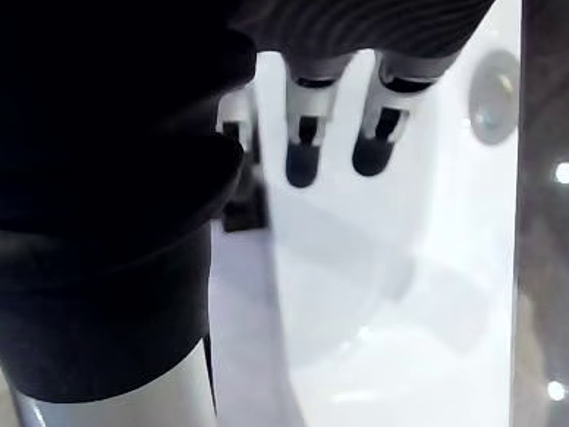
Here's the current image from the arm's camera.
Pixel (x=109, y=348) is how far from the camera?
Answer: roughly 6.6 centimeters
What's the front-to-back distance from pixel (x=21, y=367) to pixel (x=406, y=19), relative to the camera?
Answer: roughly 2.3 centimeters
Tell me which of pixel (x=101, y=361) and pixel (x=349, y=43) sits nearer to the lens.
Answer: pixel (x=101, y=361)
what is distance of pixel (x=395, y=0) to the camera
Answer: roughly 8.4 centimeters
